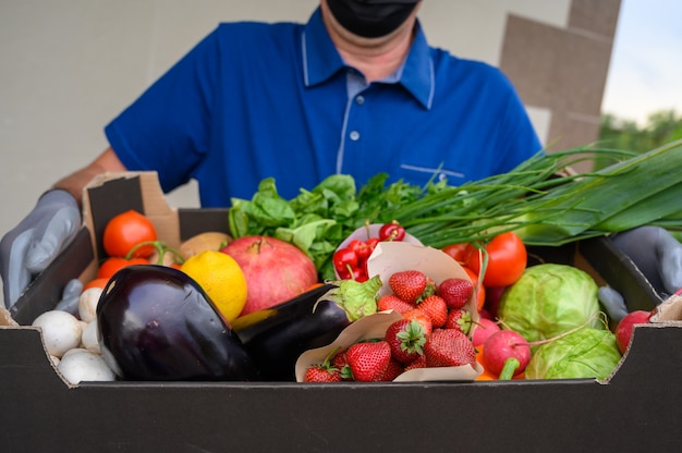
Measured across, the pomegranate comes to 10 cm.
For the purple eggplant @ [167, 329], the width is 10 cm.
Along the camera's viewing axis, the purple eggplant @ [167, 329] is 82 cm out.
The actual distance between the purple eggplant @ [167, 329] and the green cabbage @ [575, 356] is close to 41 cm.
